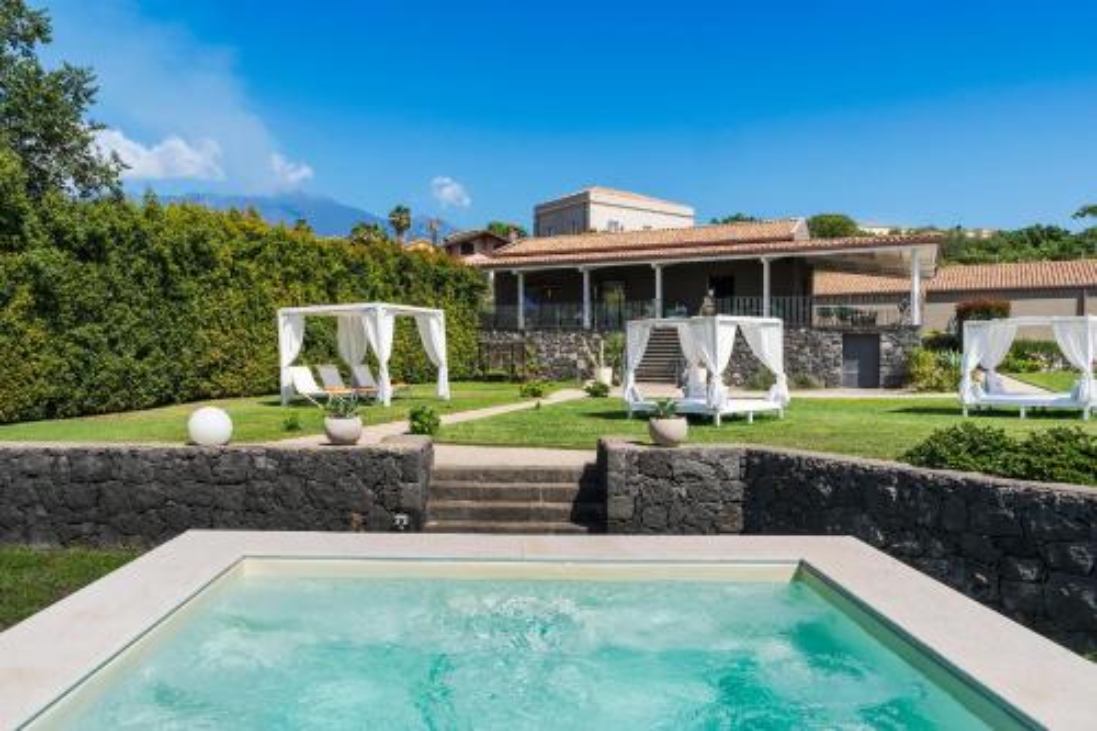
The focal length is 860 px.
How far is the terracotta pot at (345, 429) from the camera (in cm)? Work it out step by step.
Opposite edges: (324, 430), (362, 430)
Actual span ≈ 37.1 cm
Span in the image = 362 − 324 = 38 px
Depth = focal length × actual span ÷ span in the image = 860 × 37.1 ÷ 38 = 839.6 cm
